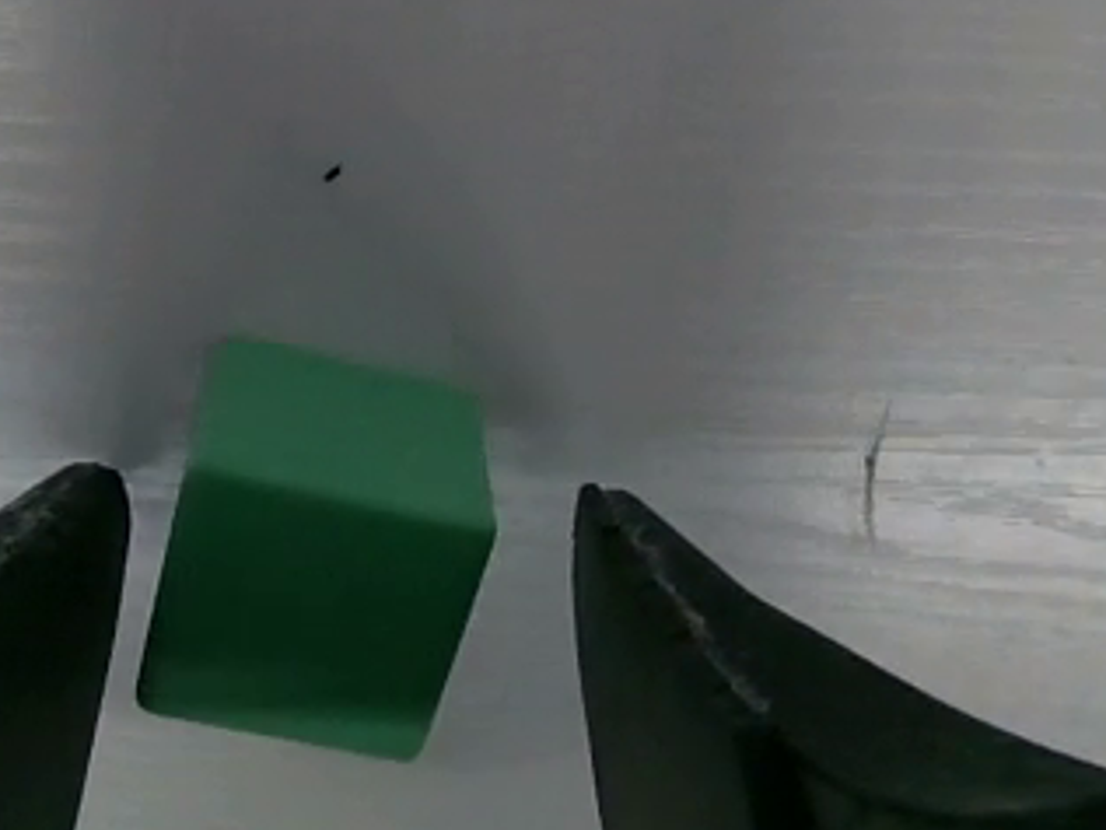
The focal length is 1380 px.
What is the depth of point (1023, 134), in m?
0.144
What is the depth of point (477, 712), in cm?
17.3
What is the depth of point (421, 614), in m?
0.131
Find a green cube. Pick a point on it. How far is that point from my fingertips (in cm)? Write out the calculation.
Where the fingertips would meet: at (339, 510), depth ≈ 14.9 cm
Green cube: at (316, 593), depth ≈ 12.9 cm
Ahead = object depth - fingertip depth = 12.9 - 14.9 = -2.0 cm
Right of the fingertips ≈ -0.1 cm
Down from the fingertips ≈ 0.6 cm
Straight-line distance = √(ahead² + right² + down²) = √((-2.0)² + (-0.1)² + 0.6²) = 2.1 cm
